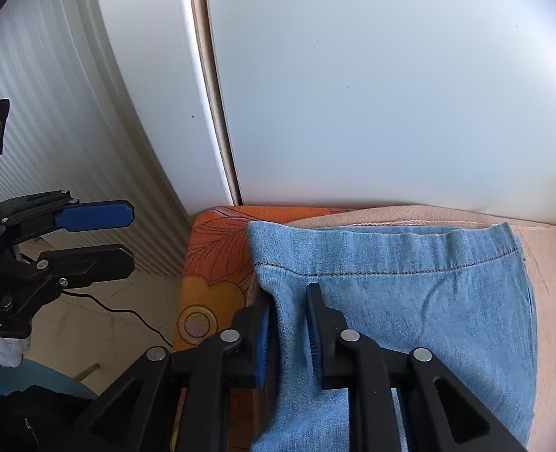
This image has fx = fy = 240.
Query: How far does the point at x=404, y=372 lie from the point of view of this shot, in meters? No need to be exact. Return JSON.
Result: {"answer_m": 0.06}
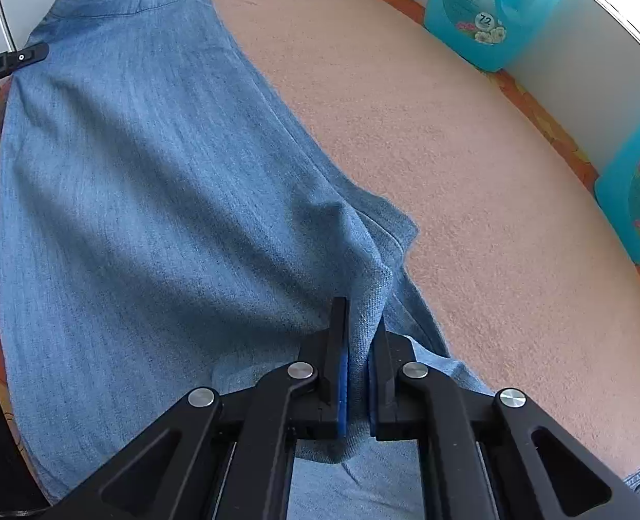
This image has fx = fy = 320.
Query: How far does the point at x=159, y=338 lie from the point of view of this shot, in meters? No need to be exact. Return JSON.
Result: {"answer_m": 0.15}
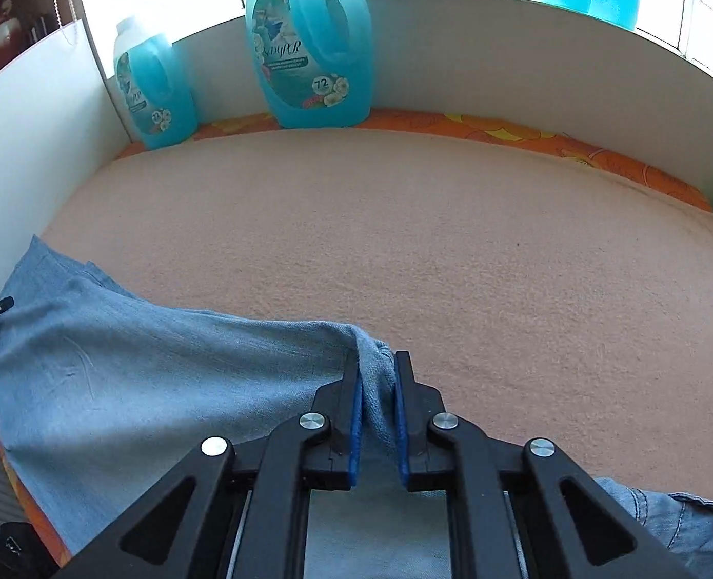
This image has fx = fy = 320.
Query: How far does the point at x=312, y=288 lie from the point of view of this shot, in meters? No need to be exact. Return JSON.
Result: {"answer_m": 0.23}
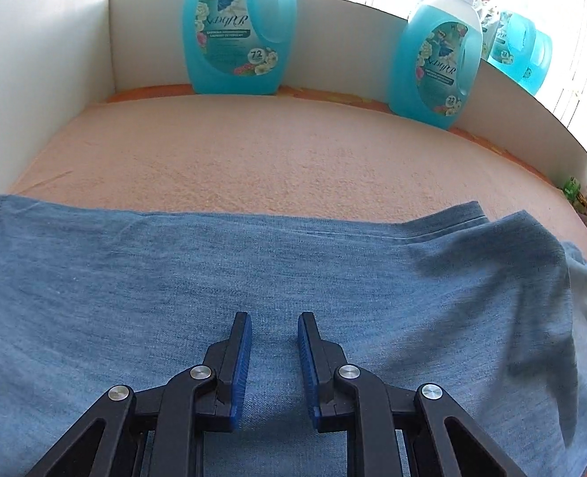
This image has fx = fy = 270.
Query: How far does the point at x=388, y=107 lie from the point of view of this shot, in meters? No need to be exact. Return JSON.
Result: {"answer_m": 0.45}
